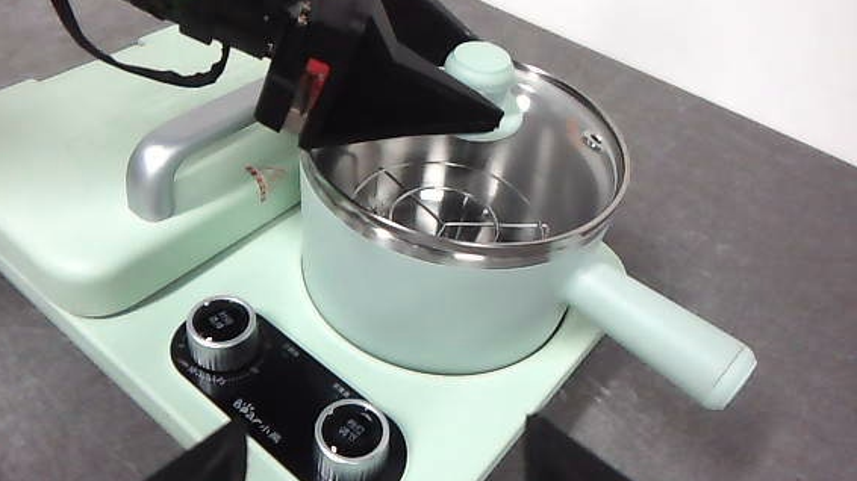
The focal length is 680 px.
Hey, is the dial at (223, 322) off to the left of your fingertips? Return a boolean.
True
As pictured, are the gripper fingers to the right or the left of the mint-green steamer pot at (451, 247)?
left
Which way does the mint-green steamer pot at (451, 247) have to go in the picture to reach the dial? Up or down?
down
